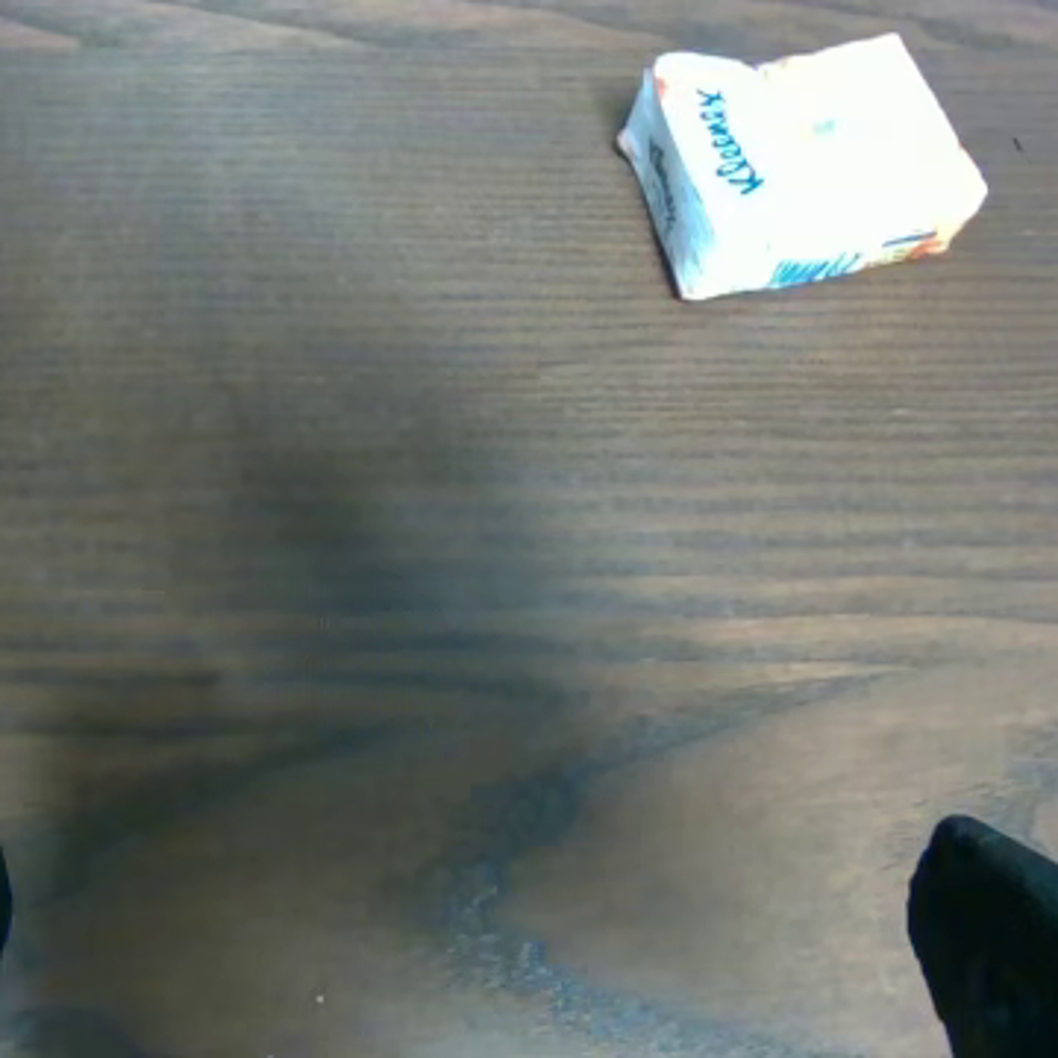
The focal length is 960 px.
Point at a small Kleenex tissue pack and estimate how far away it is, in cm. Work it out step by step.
Position in the image: (800, 160)
Endpoints: (638, 183), (959, 140)
Size in pixels = √((959 - 638)² + (183 - 140)²) = 324 px
Physical size ≈ 7.3 cm
Depth = focal length · physical size / size in pixels = 960 · 7.3 / 324 = 21.6 cm
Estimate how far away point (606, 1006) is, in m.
0.167
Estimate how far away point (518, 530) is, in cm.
20.0
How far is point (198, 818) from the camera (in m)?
0.171
